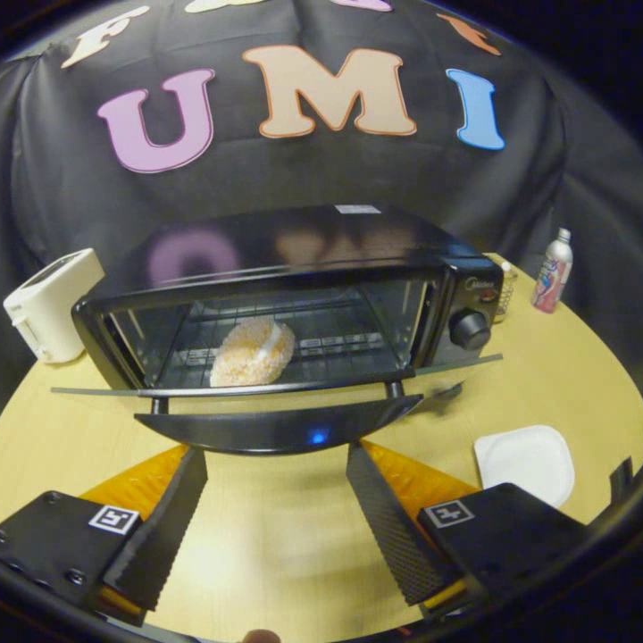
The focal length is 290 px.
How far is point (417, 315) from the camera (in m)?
0.217
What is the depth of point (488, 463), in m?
0.211
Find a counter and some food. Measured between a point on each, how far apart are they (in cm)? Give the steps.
Counter: at (274, 536), depth ≈ 19.3 cm
Food: at (252, 352), depth ≈ 21.9 cm
Difference across the image ≈ 18.4 cm
Depth difference = 21.9 - 19.3 = 2.6 cm
Distance = sqrt(difference across the image^2 + depth difference^2) = sqrt(18.4^2 + 2.6^2) = 18.6 cm
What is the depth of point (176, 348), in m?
0.314
